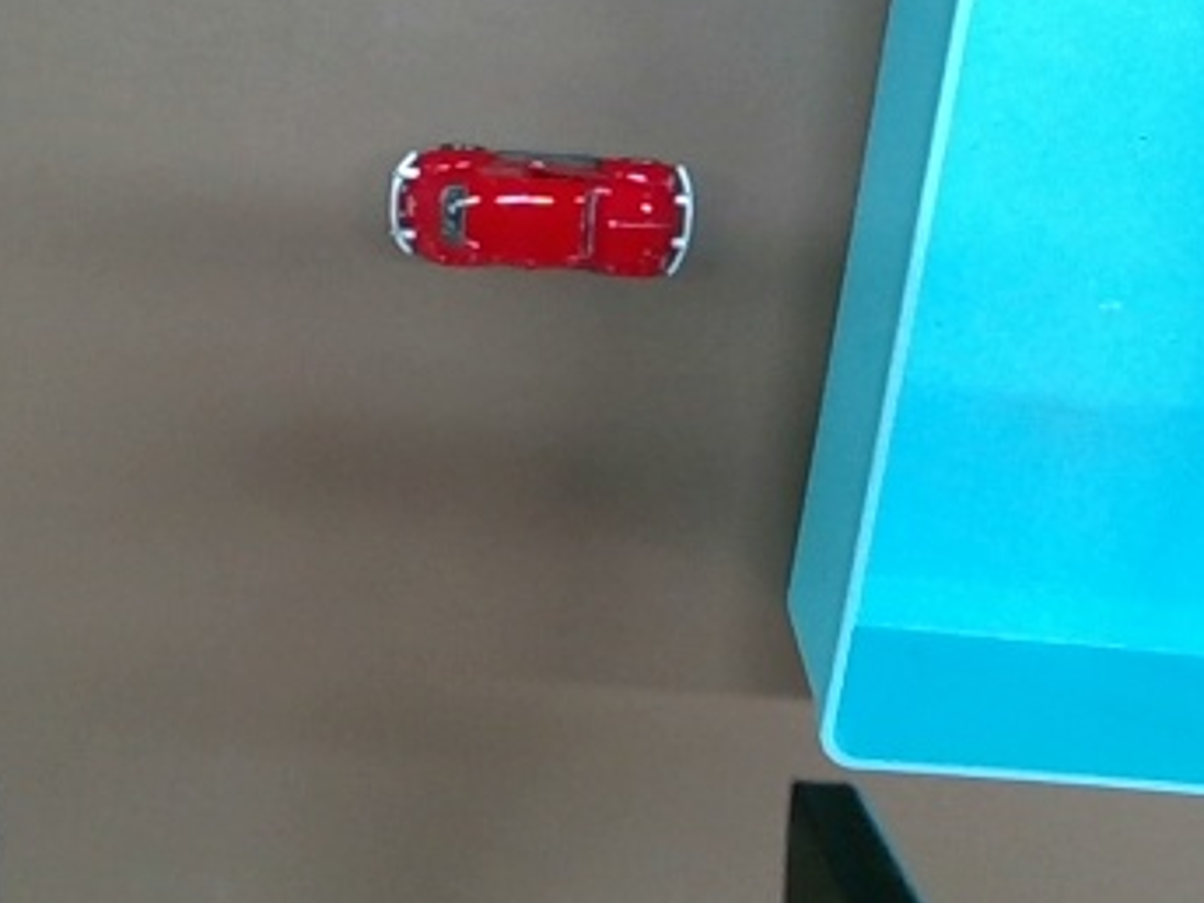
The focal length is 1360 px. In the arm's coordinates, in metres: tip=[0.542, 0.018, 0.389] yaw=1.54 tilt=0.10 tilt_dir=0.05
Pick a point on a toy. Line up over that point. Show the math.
Toy: pixel (470, 204)
Spot straight below the gripper: (446, 271)
Gap right in the image ≈ 0.010 m
Gap up in the image ≈ 0.031 m
Image right, in the arm's axes = (cos(yaw), sin(yaw)) = (cos(1.54), sin(1.54)) = (0.031, 1.000)
Image up, in the arm's axes = (-sin(yaw), cos(yaw)) = (-1.000, 0.031)
Move = gap right · image right + gap up · image up = 0.010 · (0.031, 1.000) + 0.031 · (-1.000, 0.031) = (-0.031, 0.011) m
Goal = tip + move = (0.542, 0.018) + (-0.031, 0.011) = (0.511, 0.029) m
Length of the move = √((-0.031)² + 0.011²) = 0.033 m
Lined up already (within 0.02 m)? 0.033 ≥ 0.02, so no
